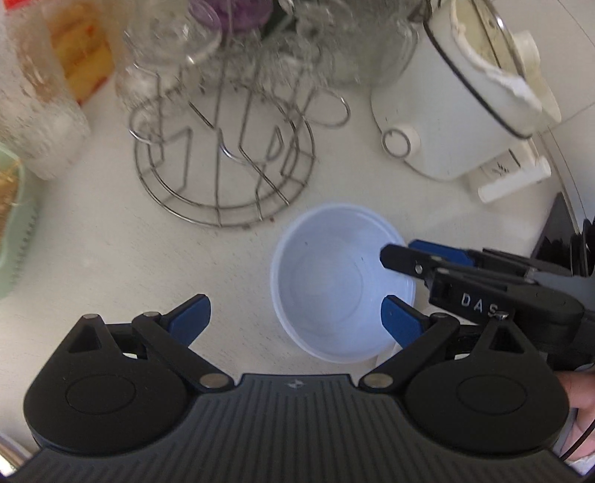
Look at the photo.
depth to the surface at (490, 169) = 32.7 cm
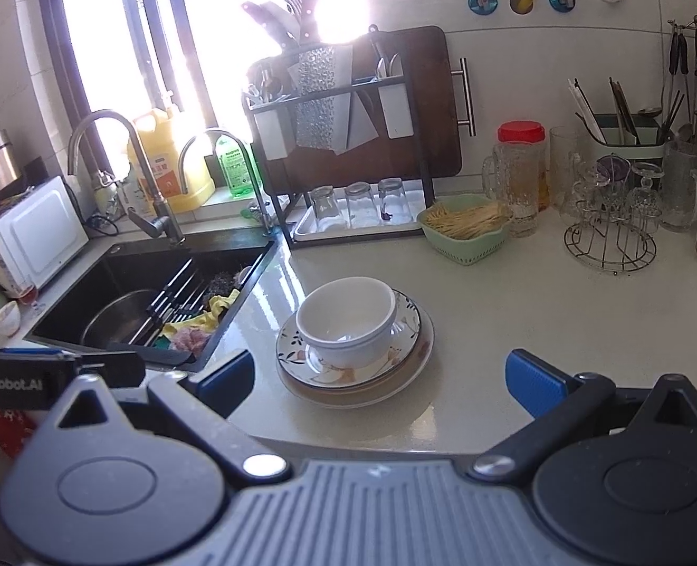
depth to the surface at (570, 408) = 7.0 cm
